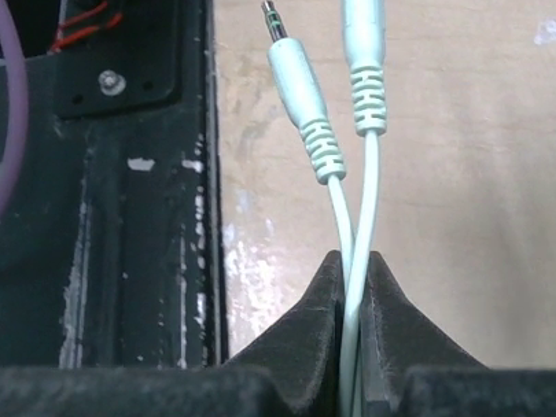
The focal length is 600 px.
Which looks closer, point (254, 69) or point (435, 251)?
point (435, 251)

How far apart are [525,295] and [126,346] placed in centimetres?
17.9

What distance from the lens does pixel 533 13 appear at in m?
0.297

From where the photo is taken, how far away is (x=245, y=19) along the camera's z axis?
0.347m

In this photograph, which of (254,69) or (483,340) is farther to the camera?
(254,69)

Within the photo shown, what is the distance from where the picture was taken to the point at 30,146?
34.2 cm

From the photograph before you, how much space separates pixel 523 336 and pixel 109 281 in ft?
0.631

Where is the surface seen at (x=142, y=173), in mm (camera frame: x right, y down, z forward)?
(-68, -18, 319)

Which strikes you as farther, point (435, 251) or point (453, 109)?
point (453, 109)

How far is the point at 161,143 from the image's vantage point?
32.3cm

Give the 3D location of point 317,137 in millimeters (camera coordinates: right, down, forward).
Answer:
(8, -14, 121)

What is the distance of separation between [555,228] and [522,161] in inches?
1.43

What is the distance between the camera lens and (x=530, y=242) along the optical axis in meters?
0.253

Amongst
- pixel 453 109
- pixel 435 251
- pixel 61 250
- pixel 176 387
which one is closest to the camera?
pixel 176 387

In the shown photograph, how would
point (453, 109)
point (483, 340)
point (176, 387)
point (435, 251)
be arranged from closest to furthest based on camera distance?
1. point (176, 387)
2. point (483, 340)
3. point (435, 251)
4. point (453, 109)

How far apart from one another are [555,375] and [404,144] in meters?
0.263

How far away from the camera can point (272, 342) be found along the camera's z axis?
9.0cm

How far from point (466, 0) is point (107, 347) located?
0.252 meters

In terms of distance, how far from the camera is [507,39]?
295 millimetres

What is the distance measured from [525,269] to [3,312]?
0.802ft

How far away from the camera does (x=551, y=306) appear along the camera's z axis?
24.0 centimetres

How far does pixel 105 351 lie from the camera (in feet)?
0.932

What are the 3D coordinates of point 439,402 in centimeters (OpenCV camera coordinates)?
(0.9, 1.1, 3.3)
